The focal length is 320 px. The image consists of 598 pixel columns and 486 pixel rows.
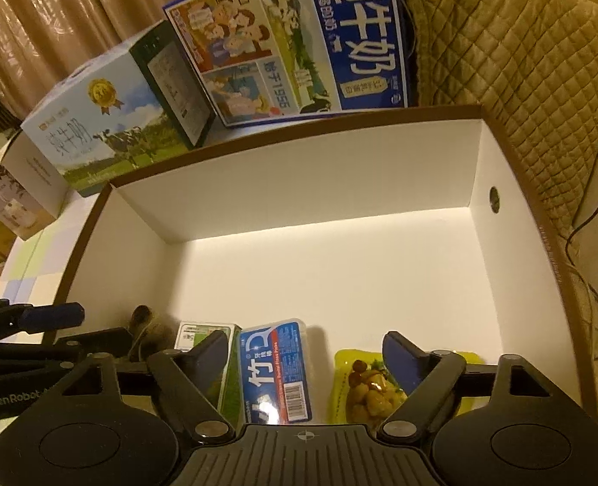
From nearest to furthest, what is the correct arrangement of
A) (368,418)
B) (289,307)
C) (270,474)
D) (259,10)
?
(270,474) → (368,418) → (289,307) → (259,10)

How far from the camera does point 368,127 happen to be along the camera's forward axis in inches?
8.60

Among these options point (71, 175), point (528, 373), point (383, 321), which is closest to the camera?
point (528, 373)

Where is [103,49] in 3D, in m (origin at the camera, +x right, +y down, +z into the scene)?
(-0.869, -0.873, 1.041)

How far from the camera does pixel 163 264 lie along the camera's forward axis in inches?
13.68

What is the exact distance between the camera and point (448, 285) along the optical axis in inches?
9.68

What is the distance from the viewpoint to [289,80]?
0.381 metres

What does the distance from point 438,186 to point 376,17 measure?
0.665 feet

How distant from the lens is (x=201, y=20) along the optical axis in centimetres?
31.5

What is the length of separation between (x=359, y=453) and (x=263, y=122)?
46.0 cm

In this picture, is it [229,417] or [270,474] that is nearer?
[270,474]

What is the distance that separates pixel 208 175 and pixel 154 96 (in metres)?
0.189

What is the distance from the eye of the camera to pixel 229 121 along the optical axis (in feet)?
1.500

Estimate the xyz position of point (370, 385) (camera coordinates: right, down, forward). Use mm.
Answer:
(50, 100, 207)

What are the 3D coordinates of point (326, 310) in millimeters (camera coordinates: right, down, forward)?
(23, 56, 266)

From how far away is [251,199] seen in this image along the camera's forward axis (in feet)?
0.958

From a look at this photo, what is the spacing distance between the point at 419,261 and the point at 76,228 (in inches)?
21.10

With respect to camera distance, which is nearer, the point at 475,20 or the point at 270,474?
the point at 270,474

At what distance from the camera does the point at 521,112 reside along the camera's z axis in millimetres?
392

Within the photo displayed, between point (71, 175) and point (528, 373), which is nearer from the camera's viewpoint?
point (528, 373)

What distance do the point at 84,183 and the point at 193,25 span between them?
34.1 cm

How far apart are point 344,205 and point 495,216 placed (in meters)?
0.135

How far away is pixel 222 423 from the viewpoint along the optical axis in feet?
0.189
